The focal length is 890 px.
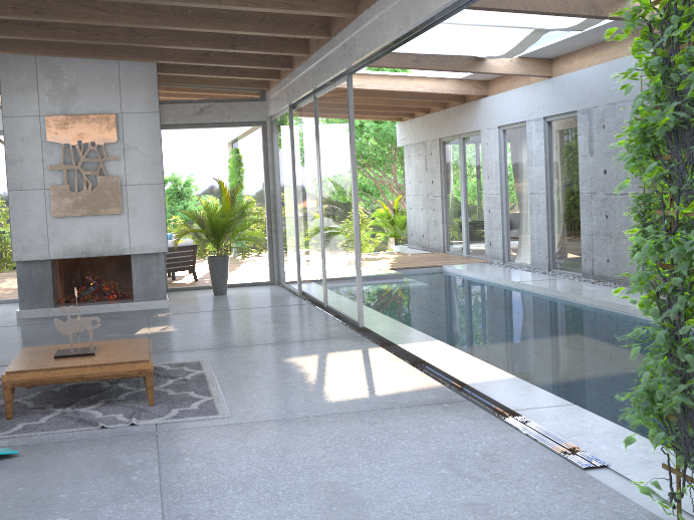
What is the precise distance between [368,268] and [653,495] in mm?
12227

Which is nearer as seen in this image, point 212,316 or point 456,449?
point 456,449

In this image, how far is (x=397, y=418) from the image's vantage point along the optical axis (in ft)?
19.2

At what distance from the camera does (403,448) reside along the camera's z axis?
5.19 m

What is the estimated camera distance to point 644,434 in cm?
549

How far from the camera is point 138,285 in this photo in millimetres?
12206

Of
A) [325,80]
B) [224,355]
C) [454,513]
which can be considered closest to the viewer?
[454,513]

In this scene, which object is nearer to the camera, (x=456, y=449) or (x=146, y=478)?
(x=146, y=478)

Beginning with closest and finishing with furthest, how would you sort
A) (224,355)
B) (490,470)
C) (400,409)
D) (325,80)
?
1. (490,470)
2. (400,409)
3. (224,355)
4. (325,80)

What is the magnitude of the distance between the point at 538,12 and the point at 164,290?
6159 mm

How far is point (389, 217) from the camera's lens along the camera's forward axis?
22.8m

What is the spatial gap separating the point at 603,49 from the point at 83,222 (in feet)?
24.8

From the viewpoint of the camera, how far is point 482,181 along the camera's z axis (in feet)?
55.6

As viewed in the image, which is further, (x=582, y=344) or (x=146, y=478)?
(x=582, y=344)

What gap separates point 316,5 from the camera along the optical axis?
8240 millimetres

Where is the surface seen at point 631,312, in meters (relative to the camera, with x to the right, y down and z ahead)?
(3.23, 0.60, 10.28)

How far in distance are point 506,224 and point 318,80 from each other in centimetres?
682

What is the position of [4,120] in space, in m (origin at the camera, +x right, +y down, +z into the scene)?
(-4.51, -1.83, 11.54)

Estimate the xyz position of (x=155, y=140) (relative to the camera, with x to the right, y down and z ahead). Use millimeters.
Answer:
(-2609, -1632, 12003)

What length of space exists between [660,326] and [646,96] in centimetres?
95

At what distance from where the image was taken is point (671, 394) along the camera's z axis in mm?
3528

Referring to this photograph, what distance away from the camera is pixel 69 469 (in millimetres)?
5035

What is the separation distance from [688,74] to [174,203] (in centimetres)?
1151
